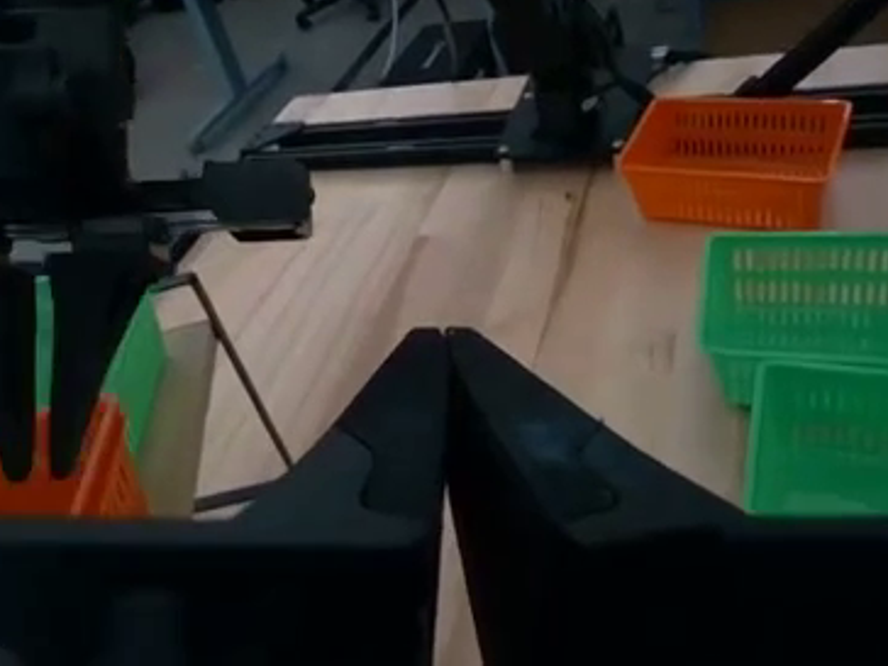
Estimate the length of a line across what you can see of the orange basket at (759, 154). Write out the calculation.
Physical span: about 16.3 cm
Opposite edges: (620, 160), (835, 165)
Span in the image = sqrt((835 - 620)^2 + (165 - 160)^2) = 215 px
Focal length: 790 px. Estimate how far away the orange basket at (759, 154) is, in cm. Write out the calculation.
Distance from the camera = focal length * physical span / span in the image = 790 * 16.3 / 215 = 59.9 cm
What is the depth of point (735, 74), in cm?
79.8
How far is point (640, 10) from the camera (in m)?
2.95
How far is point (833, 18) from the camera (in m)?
0.61
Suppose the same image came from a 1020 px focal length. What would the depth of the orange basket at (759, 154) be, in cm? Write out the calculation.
Distance from the camera = focal length * physical span / span in the image = 1020 * 16.3 / 215 = 77.3 cm
